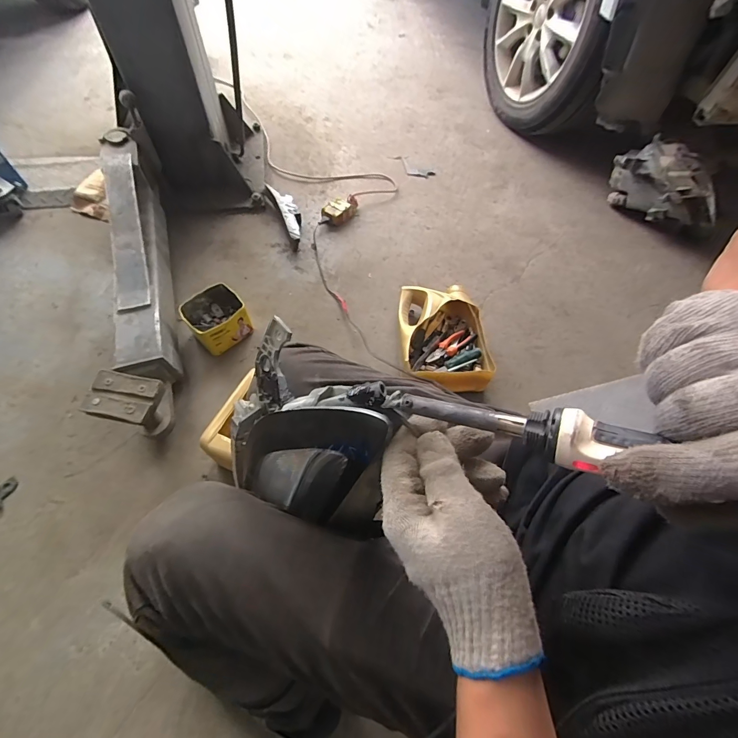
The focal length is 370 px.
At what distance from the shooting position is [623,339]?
1.02 m

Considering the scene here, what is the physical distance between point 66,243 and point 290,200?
0.69 m

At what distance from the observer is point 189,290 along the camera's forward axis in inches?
39.67

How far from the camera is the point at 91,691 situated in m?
0.59

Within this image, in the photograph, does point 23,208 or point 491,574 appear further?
point 23,208

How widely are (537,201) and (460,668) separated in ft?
4.82

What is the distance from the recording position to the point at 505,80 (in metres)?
1.54

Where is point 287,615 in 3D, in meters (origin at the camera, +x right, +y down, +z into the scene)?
(-0.064, 0.193, 0.287)

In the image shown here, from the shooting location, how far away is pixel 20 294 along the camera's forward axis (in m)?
1.00

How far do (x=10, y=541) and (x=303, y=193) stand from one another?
3.923ft

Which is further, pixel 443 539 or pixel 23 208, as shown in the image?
pixel 23 208

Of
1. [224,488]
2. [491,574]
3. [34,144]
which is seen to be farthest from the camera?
[34,144]

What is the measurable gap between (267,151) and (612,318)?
4.369 ft

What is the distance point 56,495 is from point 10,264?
75.9 cm

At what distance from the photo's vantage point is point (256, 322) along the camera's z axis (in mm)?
1003

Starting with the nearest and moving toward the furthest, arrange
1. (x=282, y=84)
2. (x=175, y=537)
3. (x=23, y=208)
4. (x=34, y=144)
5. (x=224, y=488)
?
(x=175, y=537), (x=224, y=488), (x=23, y=208), (x=34, y=144), (x=282, y=84)

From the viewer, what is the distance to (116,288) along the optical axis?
833 mm

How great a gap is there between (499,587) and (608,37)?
152.3cm

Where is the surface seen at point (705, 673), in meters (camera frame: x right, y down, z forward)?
(0.160, 0.144, 0.173)

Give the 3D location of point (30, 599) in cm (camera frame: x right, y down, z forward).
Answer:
(-59.7, 40.7, 64.5)

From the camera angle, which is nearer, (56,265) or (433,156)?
(56,265)

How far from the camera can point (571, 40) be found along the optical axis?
4.126 feet

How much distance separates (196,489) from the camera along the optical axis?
347mm
